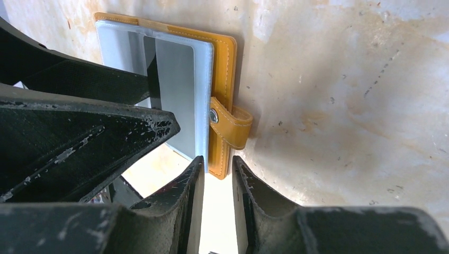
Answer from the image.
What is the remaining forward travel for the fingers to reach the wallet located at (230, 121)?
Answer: 0.9 cm.
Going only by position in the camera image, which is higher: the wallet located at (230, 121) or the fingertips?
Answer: The wallet located at (230, 121).
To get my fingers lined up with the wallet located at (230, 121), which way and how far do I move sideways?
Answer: Right by 0.7 cm.
